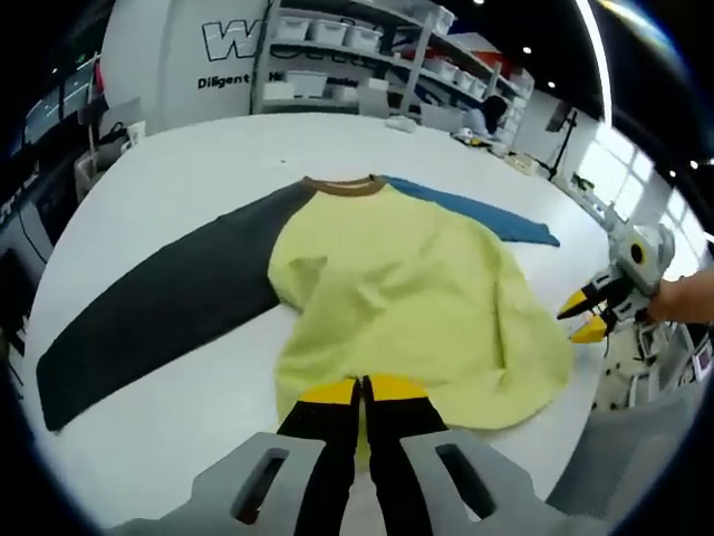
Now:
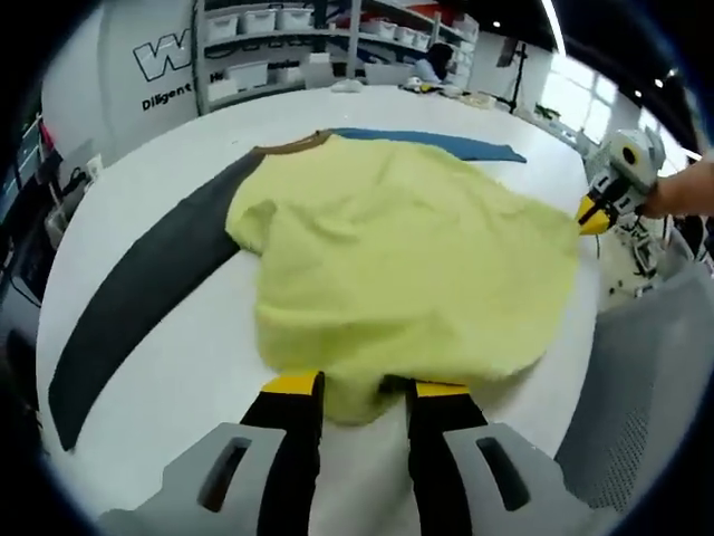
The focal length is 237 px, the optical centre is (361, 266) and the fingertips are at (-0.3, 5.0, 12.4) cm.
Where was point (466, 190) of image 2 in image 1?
[498, 279]
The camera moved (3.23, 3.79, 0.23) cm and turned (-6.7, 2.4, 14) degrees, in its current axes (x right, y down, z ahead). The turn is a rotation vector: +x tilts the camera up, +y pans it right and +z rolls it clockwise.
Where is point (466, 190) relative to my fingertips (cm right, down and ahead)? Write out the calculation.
Same point in image 1: (498, 279)
Lens distortion: too large to triangulate
Depth by eye ≈ 24.6 cm
Right of the camera ≈ 12.3 cm
Down from the camera ≈ -8.9 cm
Offset = (right, down, depth) − fingertips = (12.3, -8.9, 24.6) − (-0.3, 5.0, 12.4) = (12.6, -13.9, 12.2) cm
Would closing now pinch that exact spot? no
